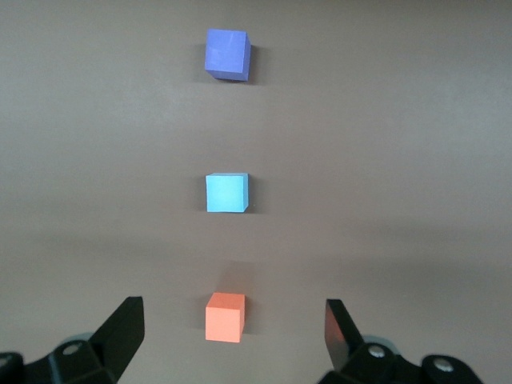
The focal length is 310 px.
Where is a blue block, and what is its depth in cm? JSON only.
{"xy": [228, 194], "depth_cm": 50.1}
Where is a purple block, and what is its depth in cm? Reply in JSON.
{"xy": [228, 54], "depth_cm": 46.6}
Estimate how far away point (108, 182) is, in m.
0.58
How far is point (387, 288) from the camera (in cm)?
55.9
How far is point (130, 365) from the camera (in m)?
0.64
